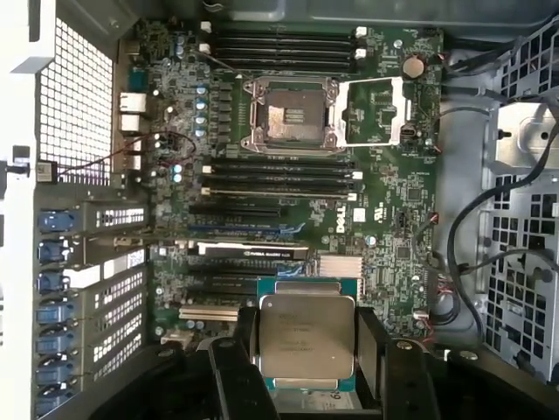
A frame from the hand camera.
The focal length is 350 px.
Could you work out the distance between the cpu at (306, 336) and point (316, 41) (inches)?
Close to 11.4in.

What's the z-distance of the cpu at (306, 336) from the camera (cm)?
15.5cm, roughly.

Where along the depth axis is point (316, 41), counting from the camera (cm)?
Depth: 33.7cm.

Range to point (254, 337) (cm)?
The camera is 14.4cm from point (254, 337).

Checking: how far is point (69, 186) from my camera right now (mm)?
About 248mm.

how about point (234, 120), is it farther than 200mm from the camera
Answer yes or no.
Yes

